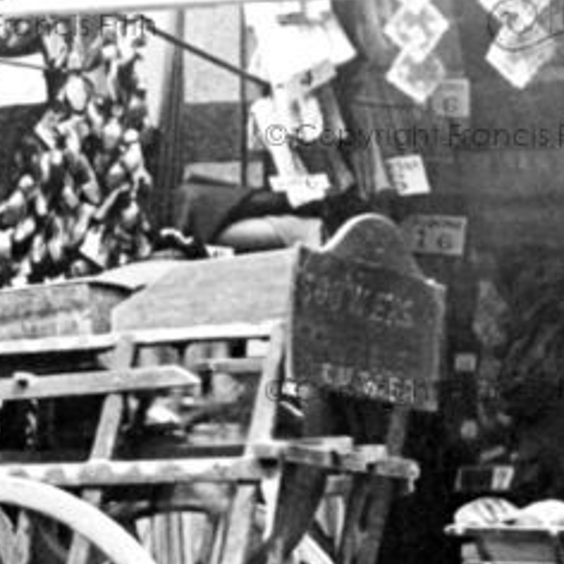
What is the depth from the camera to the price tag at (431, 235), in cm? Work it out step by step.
Opposite edges: (401, 224), (467, 229)
Actual size across the line of sight ≈ 30.3 cm
Size in pixels = √((467 - 401)² + (229 - 224)²) = 66 px
Focal length ≈ 2370 px
Distance = focal length × actual size / size in pixels = 2370 × 30.3 / 66 = 1088.0 cm
